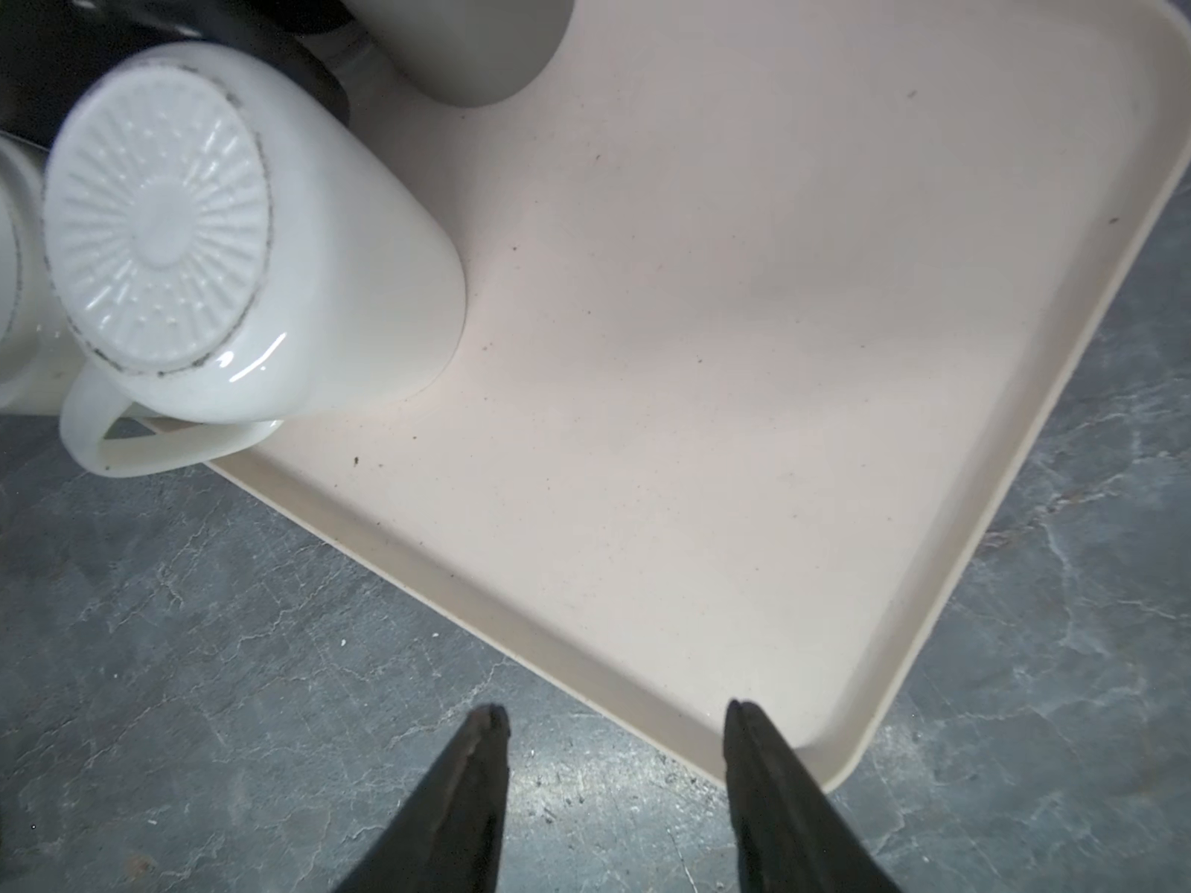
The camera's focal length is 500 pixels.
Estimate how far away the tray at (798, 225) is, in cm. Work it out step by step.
Real span ~ 27.4 cm
Edges: (373, 79), (1031, 441)
Span in pixels = sqrt((1031 - 373)**2 + (441 - 79)**2) = 751 px
Depth = focal length * real span / span in pixels = 500 * 27.4 / 751 = 18.2 cm
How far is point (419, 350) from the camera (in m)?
0.178
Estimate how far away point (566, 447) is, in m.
0.198
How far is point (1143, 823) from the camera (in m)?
0.167
